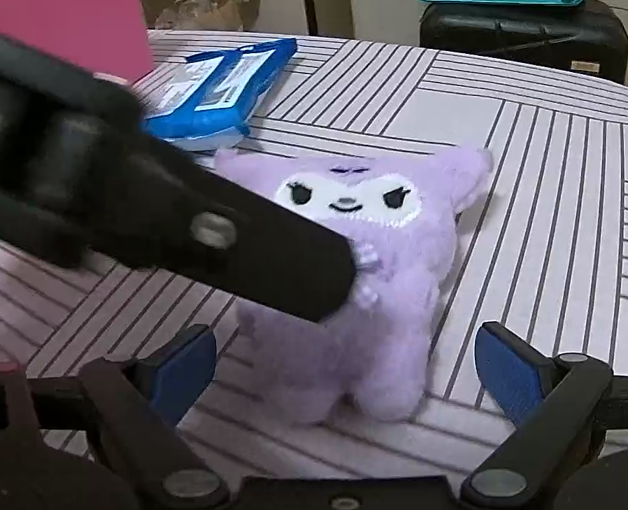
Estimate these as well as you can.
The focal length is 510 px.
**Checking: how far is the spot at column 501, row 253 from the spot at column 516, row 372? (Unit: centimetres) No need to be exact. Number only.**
9

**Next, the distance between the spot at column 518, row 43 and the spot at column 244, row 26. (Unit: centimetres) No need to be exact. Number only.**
82

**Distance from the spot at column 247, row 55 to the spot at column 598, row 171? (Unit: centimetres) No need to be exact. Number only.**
23

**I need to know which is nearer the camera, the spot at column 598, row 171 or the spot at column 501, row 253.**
spot at column 501, row 253

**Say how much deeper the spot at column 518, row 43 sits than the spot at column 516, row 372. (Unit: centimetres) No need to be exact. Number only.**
61

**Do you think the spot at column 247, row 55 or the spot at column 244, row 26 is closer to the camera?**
spot at column 247, row 55

